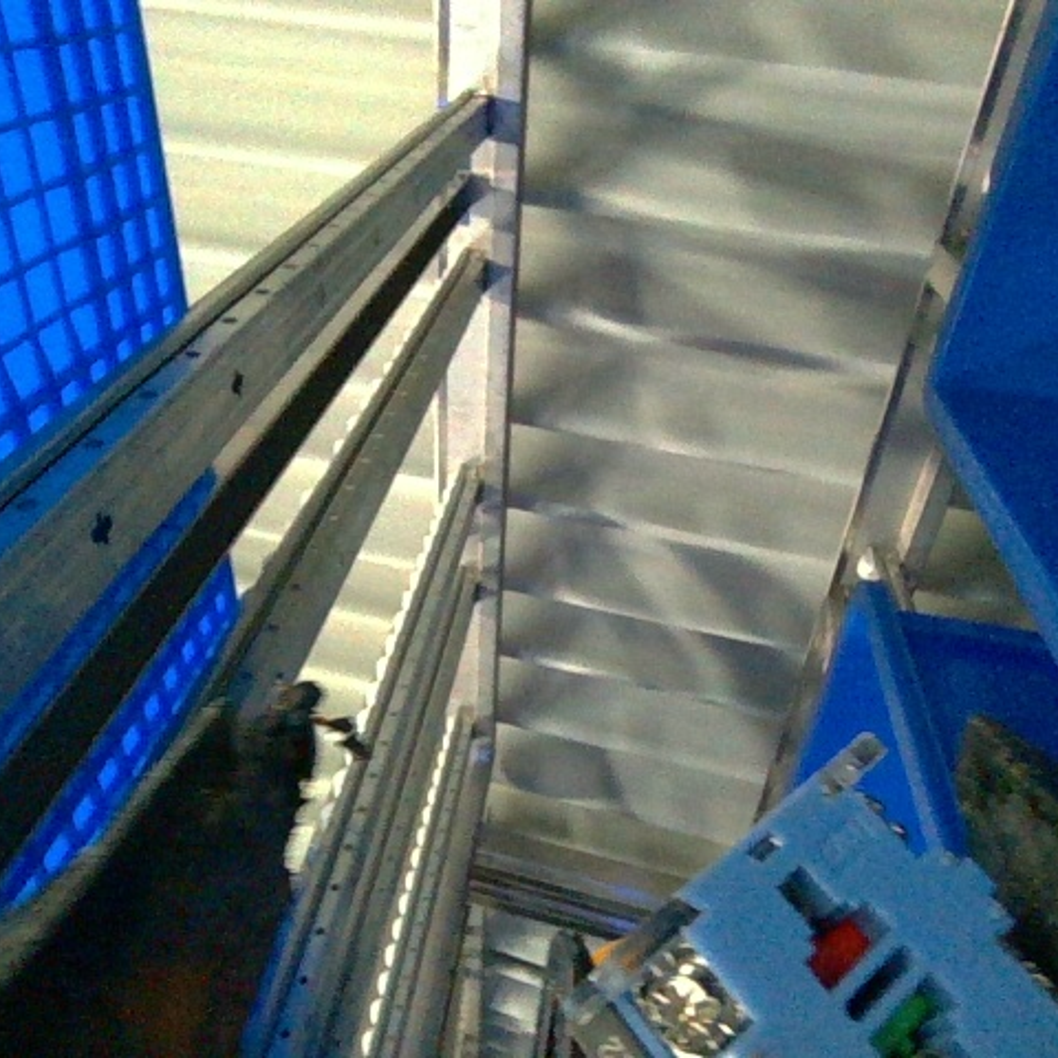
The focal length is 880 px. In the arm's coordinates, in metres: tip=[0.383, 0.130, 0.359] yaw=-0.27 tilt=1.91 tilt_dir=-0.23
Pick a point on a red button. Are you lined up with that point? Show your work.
Red button: at (845, 959)
Where the gripper would land if lowered straight down: (843, 792)
Error right in the picture ≈ -0.018 m
Error up in the picture ≈ 0.002 m
Picture right, in the arm's axes = (cos(yaw), sin(yaw)) = (cos(-0.27), sin(-0.27)) = (0.964, -0.267)
Picture up, in the arm's axes = (-sin(yaw), cos(yaw)) = (0.267, 0.964)
Move = error right × picture right + error up × picture up = -0.018 × (0.964, -0.267) + 0.002 × (0.267, 0.964) = (-0.017, 0.007) m
New position = tip + move = (0.383, 0.130) + (-0.017, 0.007) = (0.366, 0.137) m
Length of the move = √((-0.017)² + 0.007²) = 0.018 m
Lined up (within 0.02 m)? 0.018 < 0.02, so yes
